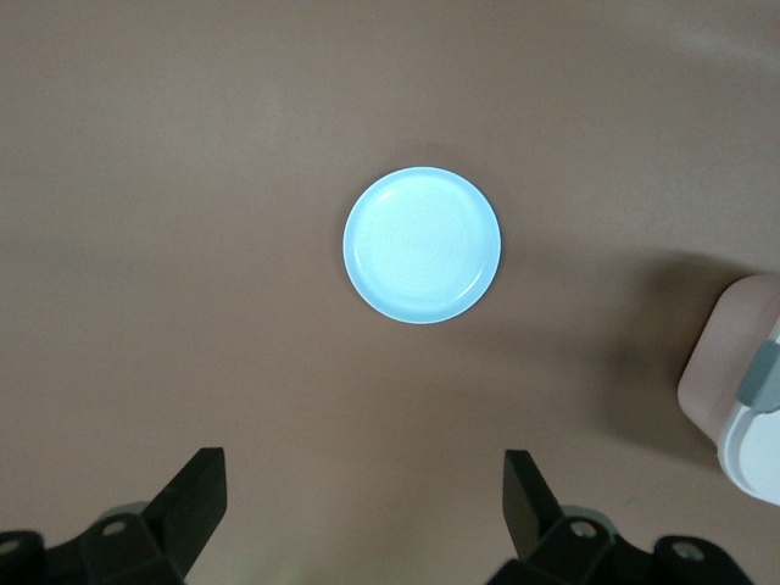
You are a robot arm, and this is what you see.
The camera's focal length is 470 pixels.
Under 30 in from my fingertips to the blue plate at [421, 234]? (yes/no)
Yes
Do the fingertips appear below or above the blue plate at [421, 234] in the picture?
Below
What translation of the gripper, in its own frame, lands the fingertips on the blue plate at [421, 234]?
1.7 in right, 4.0 in up, 16.3 in forward
